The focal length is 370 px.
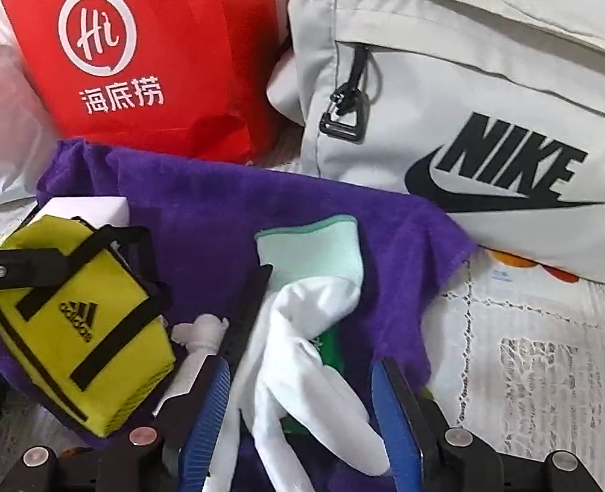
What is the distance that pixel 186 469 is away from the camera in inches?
2.63

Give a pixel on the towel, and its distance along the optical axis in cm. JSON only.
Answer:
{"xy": [197, 204], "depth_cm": 29.4}

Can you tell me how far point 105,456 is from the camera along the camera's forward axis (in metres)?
0.062

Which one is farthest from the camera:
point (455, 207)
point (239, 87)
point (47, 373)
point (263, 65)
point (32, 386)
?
point (263, 65)

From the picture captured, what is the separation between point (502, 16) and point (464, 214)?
132mm

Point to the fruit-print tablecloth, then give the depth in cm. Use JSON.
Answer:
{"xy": [565, 373], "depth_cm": 18.2}

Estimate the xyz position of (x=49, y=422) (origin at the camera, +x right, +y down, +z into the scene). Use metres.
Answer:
(-0.170, 0.115, 0.185)

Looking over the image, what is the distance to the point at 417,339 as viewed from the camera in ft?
0.593

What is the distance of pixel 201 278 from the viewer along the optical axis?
24.9 cm

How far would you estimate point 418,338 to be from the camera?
181mm

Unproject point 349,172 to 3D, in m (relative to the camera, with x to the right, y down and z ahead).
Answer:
(0.033, -0.052, 0.256)

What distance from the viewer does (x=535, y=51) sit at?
0.566 feet

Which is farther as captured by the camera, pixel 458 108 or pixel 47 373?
pixel 458 108

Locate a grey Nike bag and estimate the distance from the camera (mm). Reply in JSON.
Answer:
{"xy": [505, 120], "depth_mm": 187}

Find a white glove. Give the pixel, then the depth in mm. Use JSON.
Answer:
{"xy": [300, 361], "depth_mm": 157}

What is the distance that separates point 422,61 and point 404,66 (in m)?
0.012

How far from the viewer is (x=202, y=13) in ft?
0.718

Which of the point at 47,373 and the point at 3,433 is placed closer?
the point at 47,373

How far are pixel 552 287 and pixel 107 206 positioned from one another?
34.4cm

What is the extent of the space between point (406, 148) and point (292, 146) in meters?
0.156

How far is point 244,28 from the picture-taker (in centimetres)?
25.1
